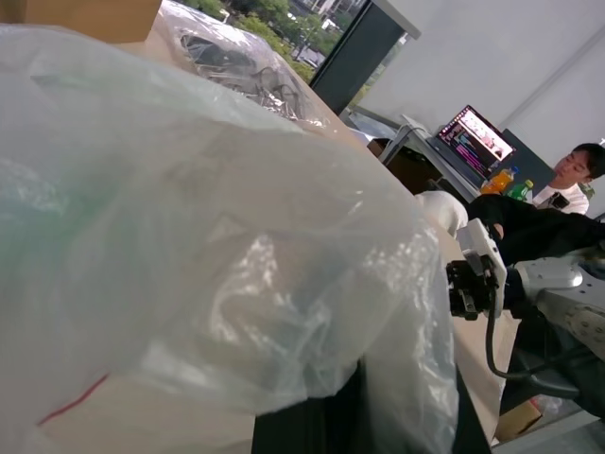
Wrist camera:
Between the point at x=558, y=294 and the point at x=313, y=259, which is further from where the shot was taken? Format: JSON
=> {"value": "point at x=558, y=294"}
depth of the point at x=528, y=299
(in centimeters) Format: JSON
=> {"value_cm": 37.8}
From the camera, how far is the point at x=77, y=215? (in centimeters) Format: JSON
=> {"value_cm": 17.6}
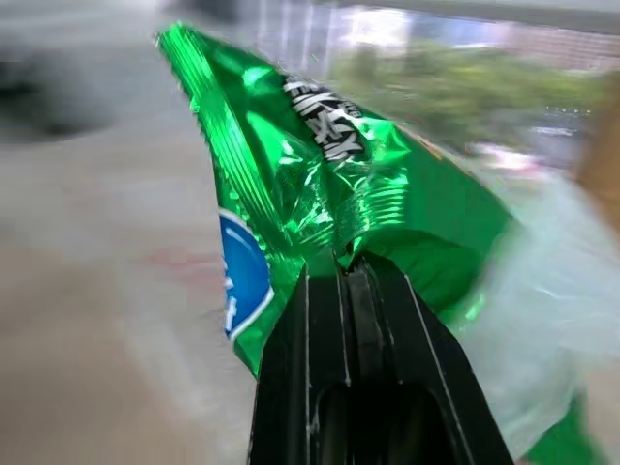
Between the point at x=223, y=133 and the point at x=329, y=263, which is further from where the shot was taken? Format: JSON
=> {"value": "point at x=223, y=133"}
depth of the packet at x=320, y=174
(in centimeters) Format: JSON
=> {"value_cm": 10.8}
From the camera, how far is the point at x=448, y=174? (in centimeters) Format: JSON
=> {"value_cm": 10.8}
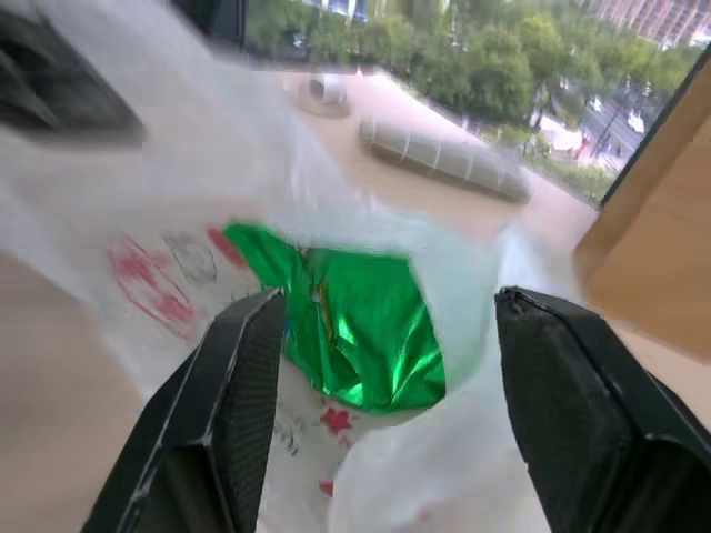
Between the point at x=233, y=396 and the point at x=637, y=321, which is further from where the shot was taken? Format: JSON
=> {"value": "point at x=637, y=321"}
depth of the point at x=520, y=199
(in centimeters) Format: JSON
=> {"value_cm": 50.6}
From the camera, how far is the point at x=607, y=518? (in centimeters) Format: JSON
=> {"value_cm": 6.3}
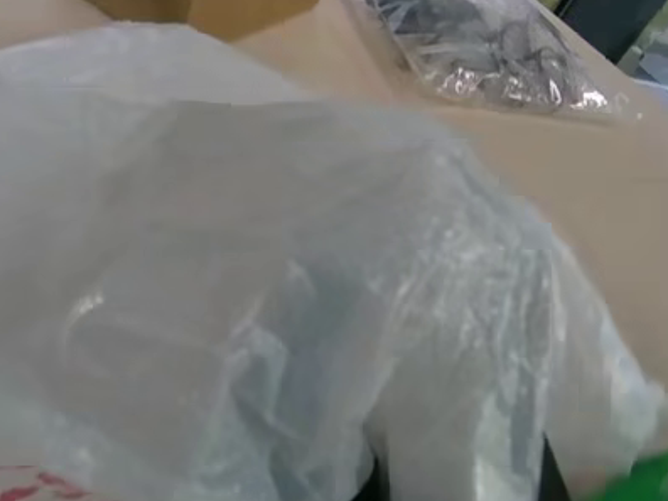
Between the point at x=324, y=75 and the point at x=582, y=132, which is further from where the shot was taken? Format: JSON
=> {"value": "point at x=582, y=132"}
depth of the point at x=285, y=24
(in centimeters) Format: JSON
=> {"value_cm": 52.4}
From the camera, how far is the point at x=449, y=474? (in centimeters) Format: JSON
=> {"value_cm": 6.9}
